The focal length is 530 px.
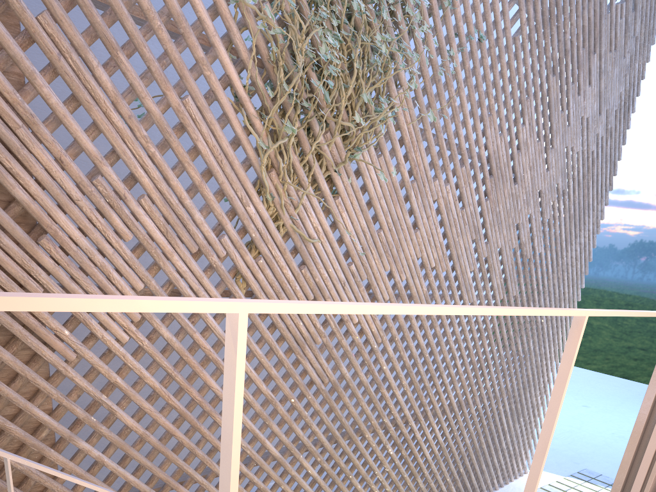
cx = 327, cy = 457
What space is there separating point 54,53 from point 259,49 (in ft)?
2.30

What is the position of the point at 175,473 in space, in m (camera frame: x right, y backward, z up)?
(-0.63, -2.16, -0.06)

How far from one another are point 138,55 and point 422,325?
2050 millimetres

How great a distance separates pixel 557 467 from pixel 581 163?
115 inches

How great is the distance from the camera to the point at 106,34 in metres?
1.40

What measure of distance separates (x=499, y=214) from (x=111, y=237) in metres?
2.49

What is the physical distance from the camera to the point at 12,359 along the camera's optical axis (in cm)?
151

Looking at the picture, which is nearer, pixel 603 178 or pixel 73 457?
pixel 73 457

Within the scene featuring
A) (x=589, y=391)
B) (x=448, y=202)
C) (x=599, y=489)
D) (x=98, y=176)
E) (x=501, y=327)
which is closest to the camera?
(x=98, y=176)

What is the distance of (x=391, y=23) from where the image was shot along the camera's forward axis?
2095 millimetres

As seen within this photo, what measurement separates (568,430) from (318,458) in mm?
5377

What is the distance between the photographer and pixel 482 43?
256cm

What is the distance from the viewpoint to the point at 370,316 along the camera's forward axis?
2.63 meters

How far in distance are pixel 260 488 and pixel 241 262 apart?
101 centimetres

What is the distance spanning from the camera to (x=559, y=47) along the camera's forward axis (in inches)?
122

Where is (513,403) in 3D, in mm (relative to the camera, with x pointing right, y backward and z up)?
(1555, -4420, 453)

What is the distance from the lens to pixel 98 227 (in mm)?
1559

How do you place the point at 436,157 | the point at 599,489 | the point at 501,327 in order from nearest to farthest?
the point at 436,157, the point at 501,327, the point at 599,489

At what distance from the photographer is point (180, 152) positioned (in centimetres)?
166

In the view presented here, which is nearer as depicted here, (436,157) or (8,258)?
(8,258)

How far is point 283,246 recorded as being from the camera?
6.82 feet

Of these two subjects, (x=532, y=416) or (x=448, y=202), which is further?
(x=532, y=416)

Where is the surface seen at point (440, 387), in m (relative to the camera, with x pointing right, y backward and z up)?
(0.73, -3.41, 0.46)
